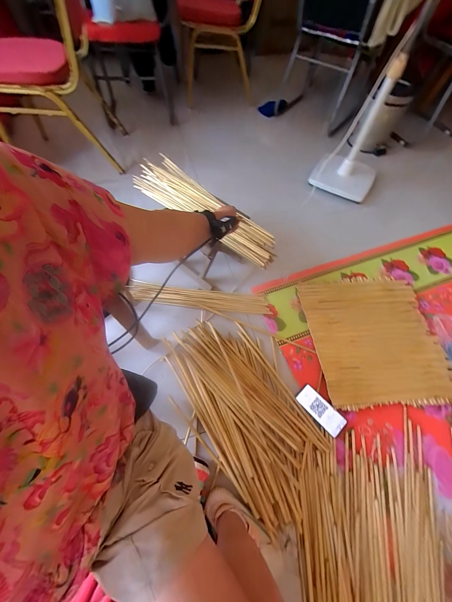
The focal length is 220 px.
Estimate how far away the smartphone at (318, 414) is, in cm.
74.1
